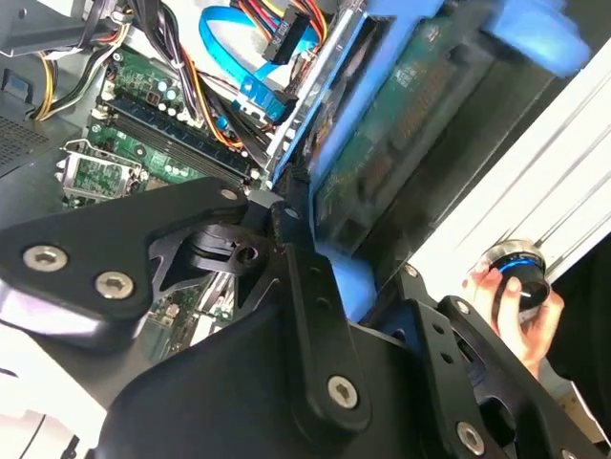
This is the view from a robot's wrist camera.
Relative to the camera, the point at (253, 202) sits at a depth of 0.115m.
The distance from the camera to the point at (136, 70) is 0.327m.
Of the point at (367, 391) and the point at (456, 313), the shallower in depth is the point at (367, 391).
